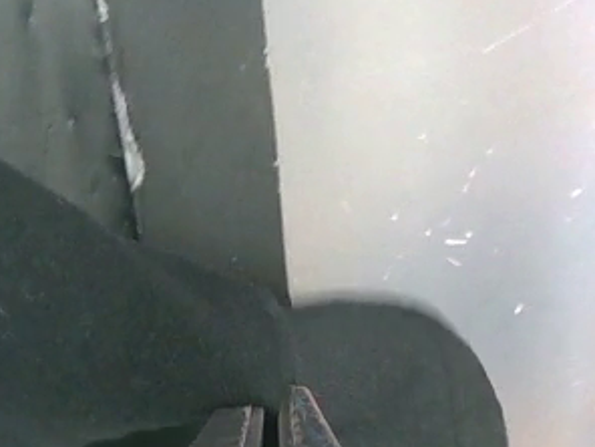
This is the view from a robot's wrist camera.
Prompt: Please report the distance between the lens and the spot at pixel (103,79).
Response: ~0.248 metres.

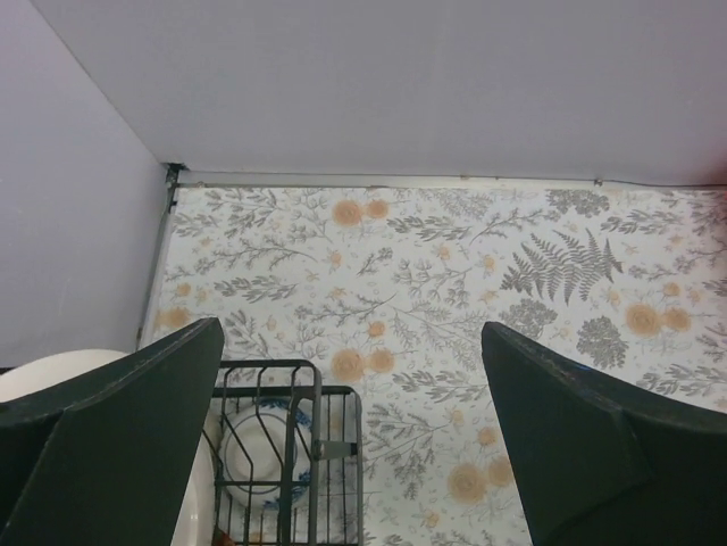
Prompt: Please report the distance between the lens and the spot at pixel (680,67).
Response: ~0.441 metres.

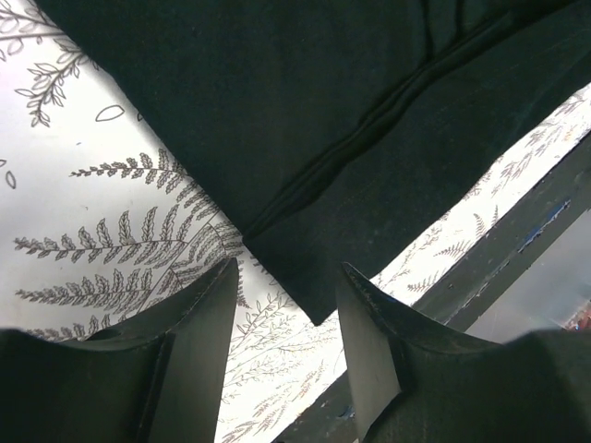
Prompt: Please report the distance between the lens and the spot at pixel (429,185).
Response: ~0.180 metres.

